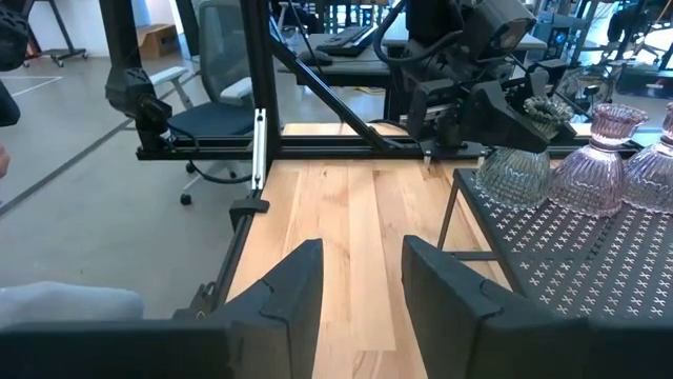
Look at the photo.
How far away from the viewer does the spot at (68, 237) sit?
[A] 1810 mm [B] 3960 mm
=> A
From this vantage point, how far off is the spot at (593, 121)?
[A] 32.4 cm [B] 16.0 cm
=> A
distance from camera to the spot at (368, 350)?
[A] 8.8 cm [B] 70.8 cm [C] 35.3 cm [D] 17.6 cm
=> C
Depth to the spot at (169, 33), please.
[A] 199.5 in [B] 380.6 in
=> A
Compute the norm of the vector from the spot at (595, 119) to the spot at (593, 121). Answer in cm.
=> 0.5 cm
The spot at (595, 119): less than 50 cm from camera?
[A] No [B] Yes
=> B
